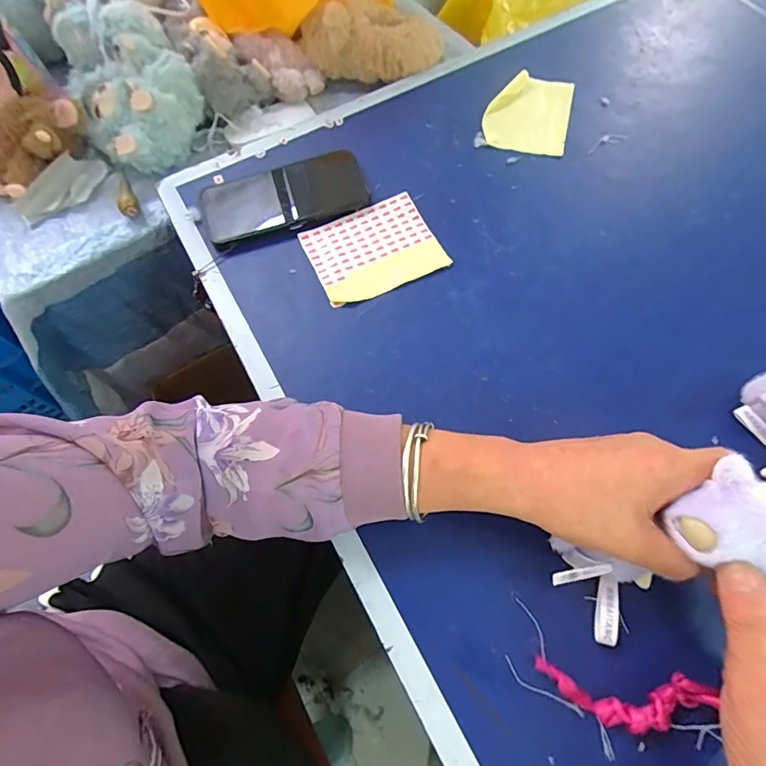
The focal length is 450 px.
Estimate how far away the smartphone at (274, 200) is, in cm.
46.9
